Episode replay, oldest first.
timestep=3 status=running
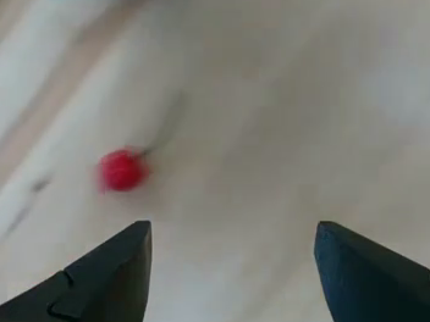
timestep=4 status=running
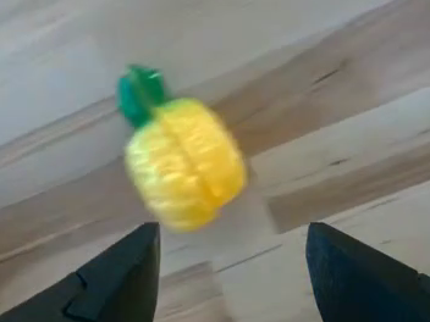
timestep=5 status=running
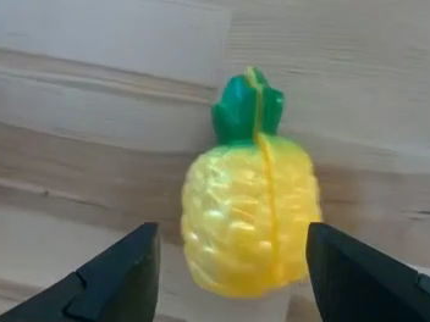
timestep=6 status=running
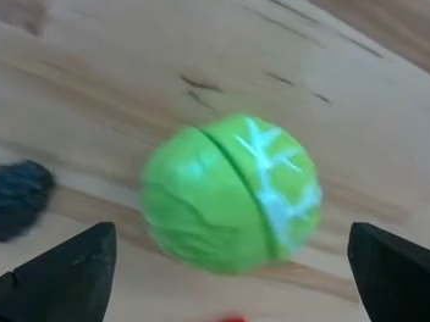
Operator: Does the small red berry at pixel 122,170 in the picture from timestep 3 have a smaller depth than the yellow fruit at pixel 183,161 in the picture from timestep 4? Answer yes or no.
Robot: no
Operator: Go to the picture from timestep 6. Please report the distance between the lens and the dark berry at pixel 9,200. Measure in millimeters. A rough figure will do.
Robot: 116
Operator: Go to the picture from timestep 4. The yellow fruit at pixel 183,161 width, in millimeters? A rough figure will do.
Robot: 46
